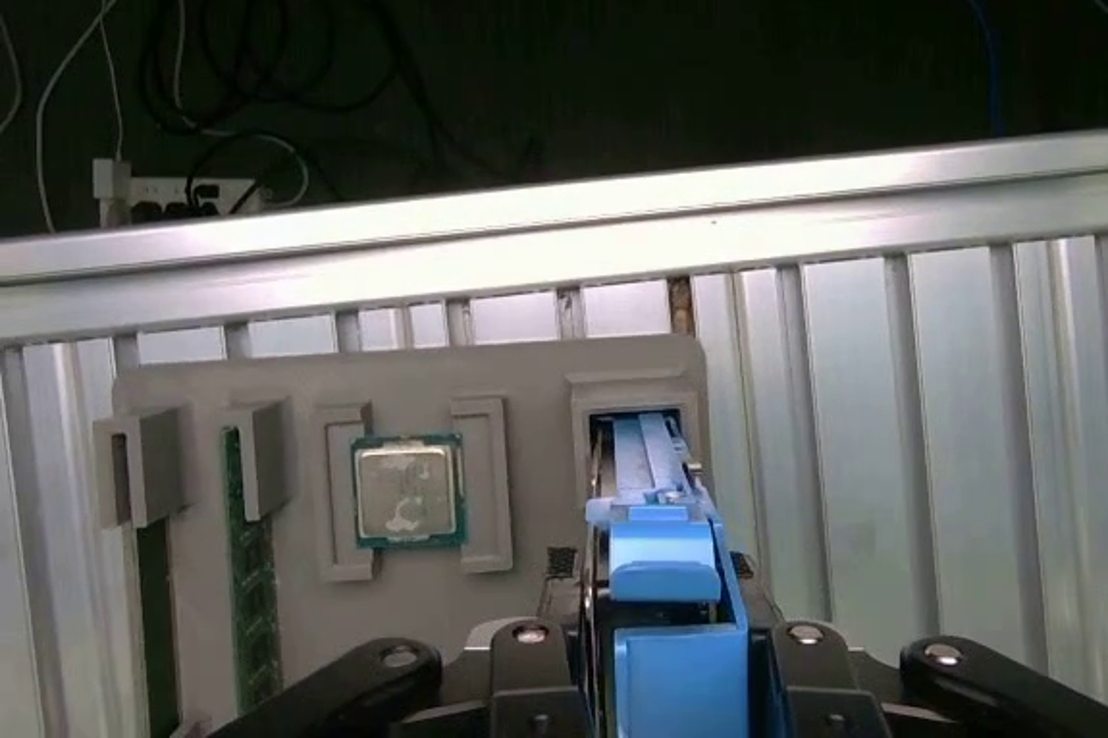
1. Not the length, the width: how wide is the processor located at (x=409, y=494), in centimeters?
Just about 3.6 centimeters.
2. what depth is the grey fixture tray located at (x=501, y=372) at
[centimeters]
The camera is 26.5 centimeters from the grey fixture tray located at (x=501, y=372).
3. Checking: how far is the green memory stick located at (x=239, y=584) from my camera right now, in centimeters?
That's 24.2 centimeters.
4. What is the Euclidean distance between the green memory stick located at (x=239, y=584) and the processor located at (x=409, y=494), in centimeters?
Estimated: 5.9 centimeters.
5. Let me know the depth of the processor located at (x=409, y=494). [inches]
9.9 inches from the camera.
